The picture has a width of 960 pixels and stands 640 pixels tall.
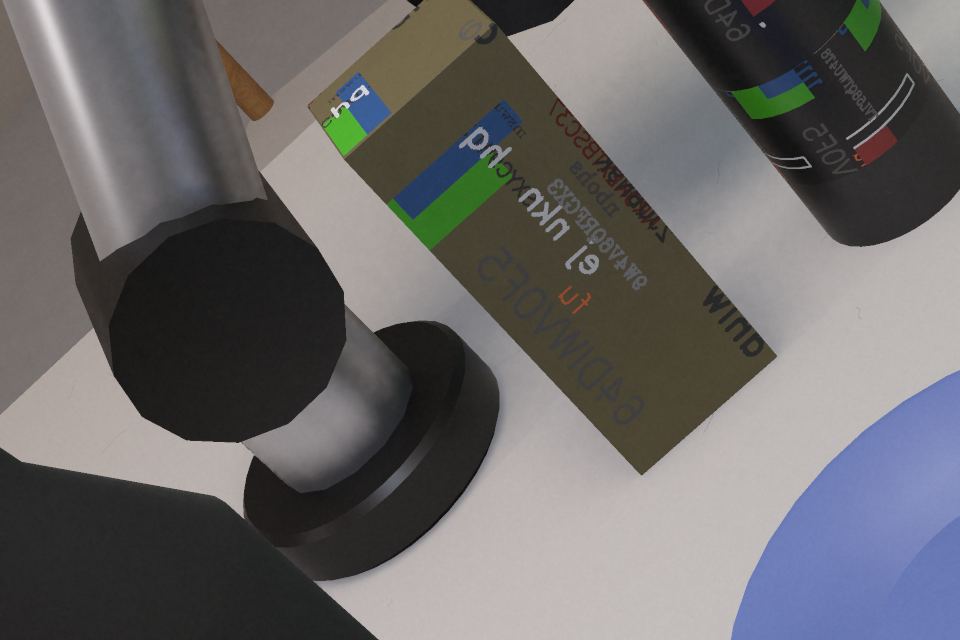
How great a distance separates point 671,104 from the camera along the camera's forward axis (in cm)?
106.2

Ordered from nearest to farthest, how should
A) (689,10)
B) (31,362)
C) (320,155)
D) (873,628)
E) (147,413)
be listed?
(873,628), (689,10), (147,413), (320,155), (31,362)

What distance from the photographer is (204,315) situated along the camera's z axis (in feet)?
2.862

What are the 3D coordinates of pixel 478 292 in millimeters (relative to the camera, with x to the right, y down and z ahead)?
(-1, -11, 806)

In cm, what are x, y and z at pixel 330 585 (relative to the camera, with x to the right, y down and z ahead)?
(-7.1, 12.6, 96.0)

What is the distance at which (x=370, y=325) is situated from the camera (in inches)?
43.68

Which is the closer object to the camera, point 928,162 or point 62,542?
point 62,542

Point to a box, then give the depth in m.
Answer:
[540,227], 0.802 m

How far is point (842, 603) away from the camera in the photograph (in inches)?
28.45

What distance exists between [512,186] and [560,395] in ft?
0.583

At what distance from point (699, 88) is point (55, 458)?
473mm

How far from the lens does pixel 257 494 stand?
988mm

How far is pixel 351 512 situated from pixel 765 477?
0.682 feet

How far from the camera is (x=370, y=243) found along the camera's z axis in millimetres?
1177

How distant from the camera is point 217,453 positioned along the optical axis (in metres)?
1.123

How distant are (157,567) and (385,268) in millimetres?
614

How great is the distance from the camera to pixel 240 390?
0.891 metres
